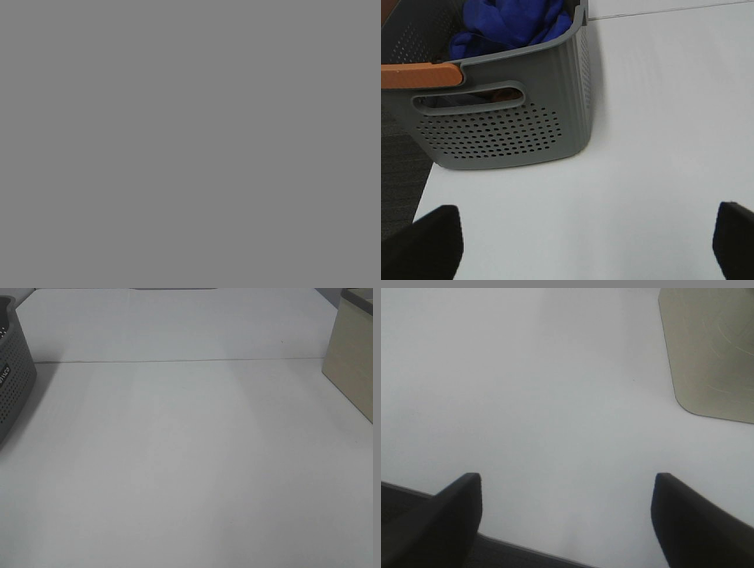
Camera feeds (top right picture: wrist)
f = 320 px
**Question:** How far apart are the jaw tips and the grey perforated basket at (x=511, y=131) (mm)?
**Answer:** ~287 millimetres

